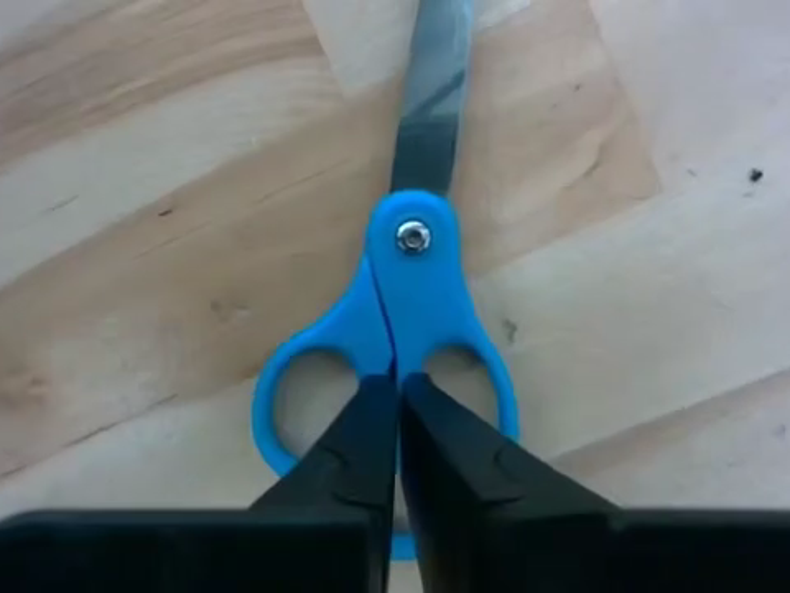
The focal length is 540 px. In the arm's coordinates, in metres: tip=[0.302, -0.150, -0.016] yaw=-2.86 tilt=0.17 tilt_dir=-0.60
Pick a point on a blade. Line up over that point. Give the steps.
Blade: at (435, 79)
Going straight down, the gripper lands at: (396, 394)
Offset right in the image ≈ 0.006 m
Offset up in the image ≈ 0.059 m
Image right, in the arm's axes = (cos(yaw), sin(yaw)) = (cos(-2.86), sin(-2.86)) = (-0.961, -0.278)
Image up, in the arm's axes = (-sin(yaw), cos(yaw)) = (0.278, -0.961)
Move = offset right × image right + offset up × image up = 0.006 × (-0.961, -0.278) + 0.059 × (0.278, -0.961) = (0.011, -0.058) m
Target = tip + move = (0.302, -0.150) + (0.011, -0.058) = (0.313, -0.208) m
Distance to move = √(0.011² + (-0.058)²) = 0.059 m
Lined up before moving (within 0.02 m)? 0.059 ≥ 0.02, so no
